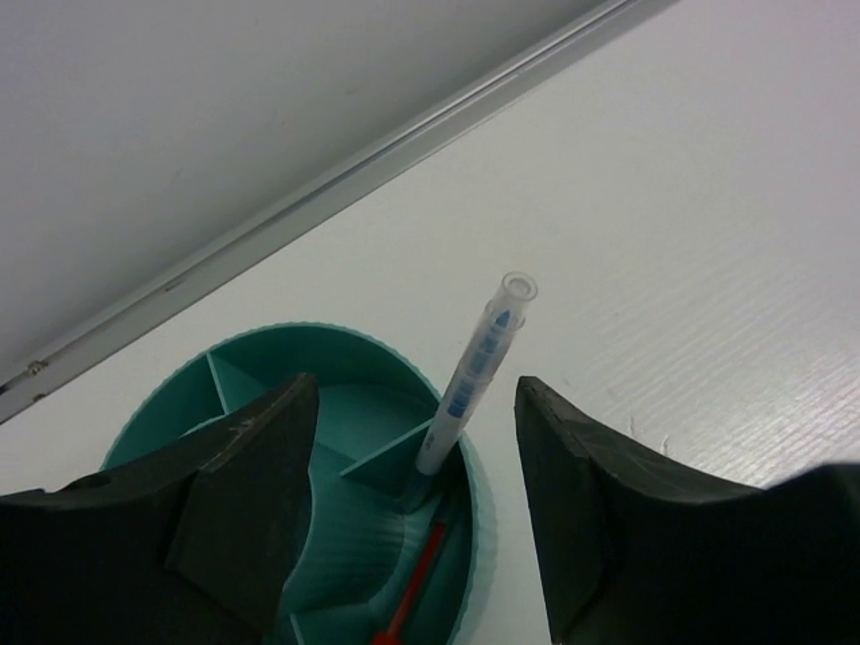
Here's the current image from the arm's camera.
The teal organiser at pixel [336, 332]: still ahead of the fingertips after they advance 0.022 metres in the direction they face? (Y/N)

Y

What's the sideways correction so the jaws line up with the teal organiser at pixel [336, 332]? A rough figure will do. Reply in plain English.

The lateral move that lines the hand up with the teal organiser at pixel [336, 332] is 0.03 metres left.

